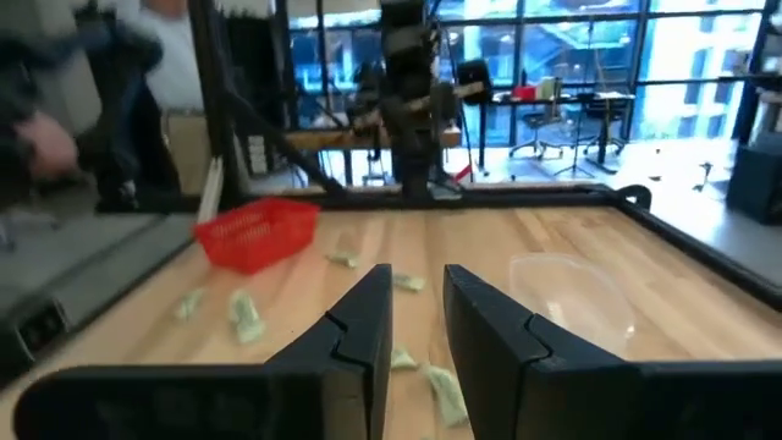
[request] Is the red basket @ column 264, row 240 leftward or rightward of the gripper?
(A) right
(B) left
[reply] B
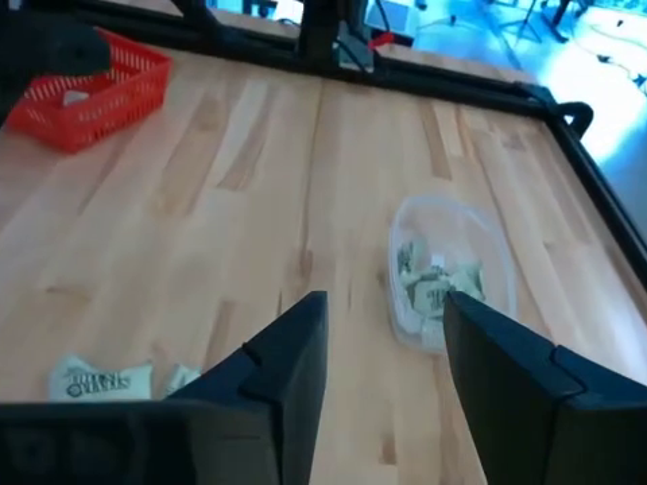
[request] Is the red basket @ column 124, row 92 leftward or rightward of the gripper?
(A) left
(B) right
[reply] A
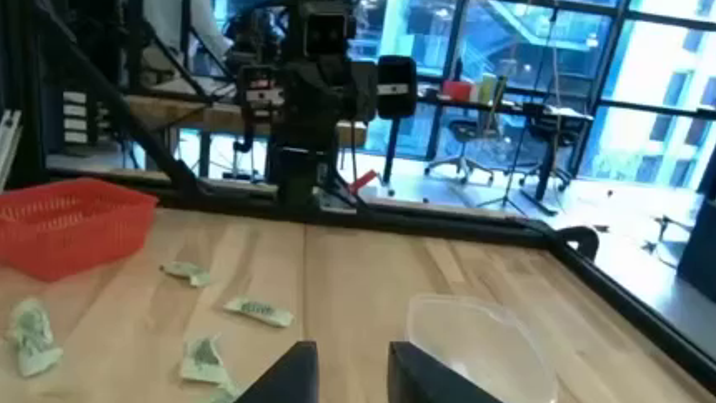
[request] Is the red basket @ column 34, row 242 leftward or rightward of the gripper?
(A) left
(B) right
[reply] A
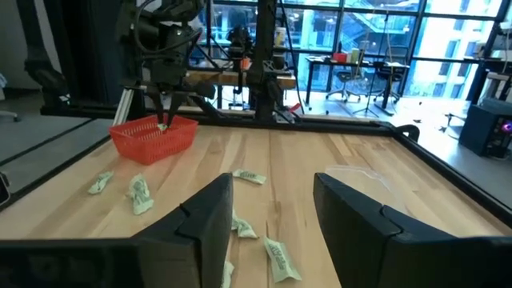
[request] Is the red basket @ column 145, row 144 leftward or rightward of the gripper?
(A) left
(B) right
[reply] A
